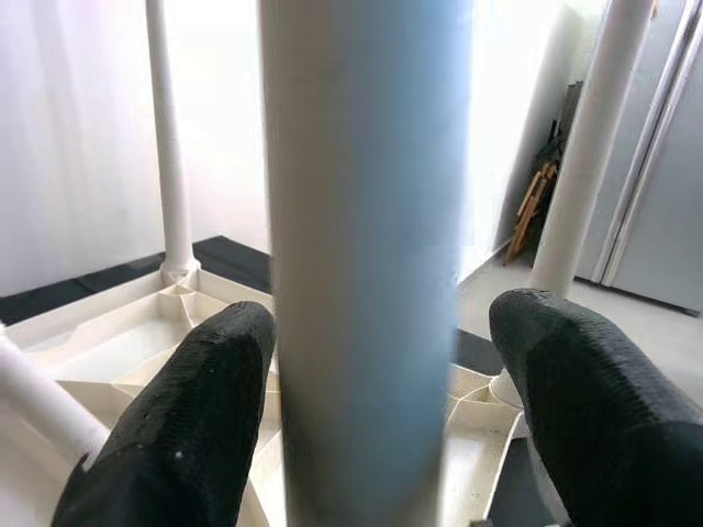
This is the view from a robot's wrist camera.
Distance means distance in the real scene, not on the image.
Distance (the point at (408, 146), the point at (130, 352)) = 47.0 centimetres
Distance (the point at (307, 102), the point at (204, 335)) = 4.4 centimetres
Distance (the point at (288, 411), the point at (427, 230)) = 4.4 centimetres
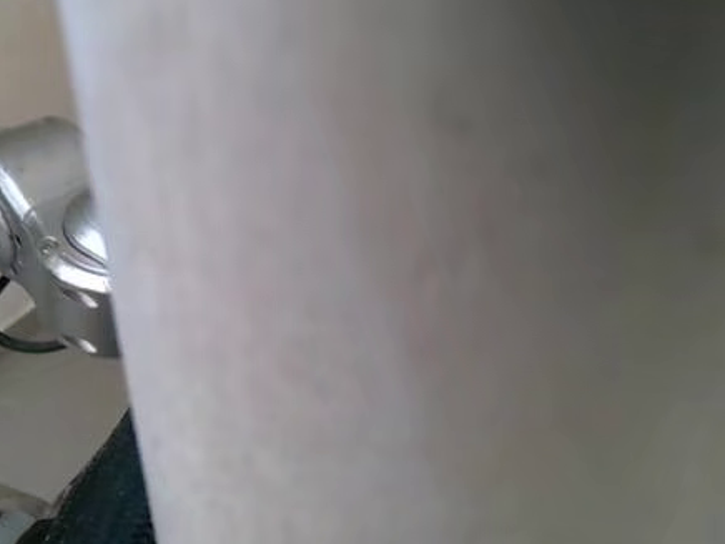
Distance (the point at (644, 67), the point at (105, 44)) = 3.6 centimetres
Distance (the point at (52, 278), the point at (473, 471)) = 24.0 centimetres
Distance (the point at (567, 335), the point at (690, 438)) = 1.5 centimetres
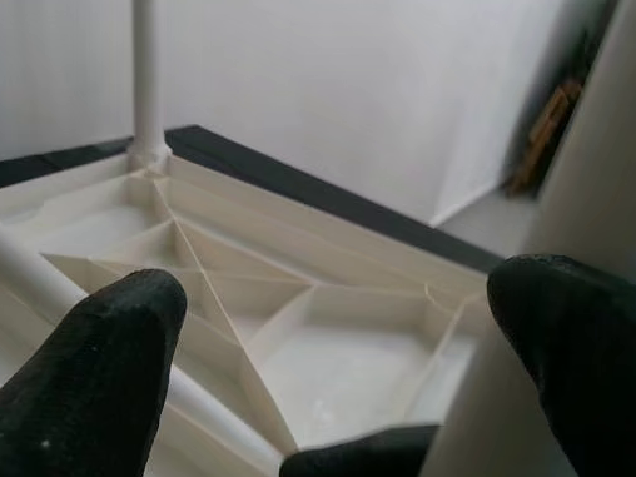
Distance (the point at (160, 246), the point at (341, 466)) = 36.4 centimetres
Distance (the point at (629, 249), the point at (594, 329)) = 1.7 centimetres
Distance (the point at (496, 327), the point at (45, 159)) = 62.3 centimetres
